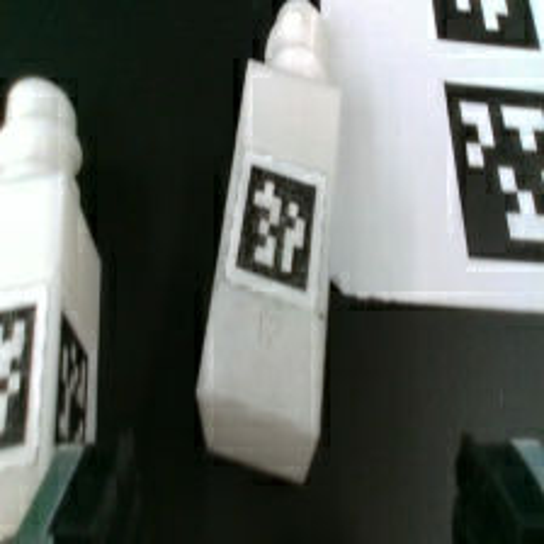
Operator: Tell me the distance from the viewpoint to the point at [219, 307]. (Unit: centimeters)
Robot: Around 10.1 cm.
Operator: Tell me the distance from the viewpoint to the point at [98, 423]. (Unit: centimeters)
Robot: Around 12.1 cm.
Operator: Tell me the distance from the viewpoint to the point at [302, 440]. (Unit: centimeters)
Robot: Around 9.8 cm.
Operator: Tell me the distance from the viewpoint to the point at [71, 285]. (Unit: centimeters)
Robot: Around 11.0 cm.
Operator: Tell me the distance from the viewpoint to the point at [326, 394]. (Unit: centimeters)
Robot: Around 12.7 cm.
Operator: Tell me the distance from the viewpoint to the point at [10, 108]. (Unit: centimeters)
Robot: Around 12.7 cm.
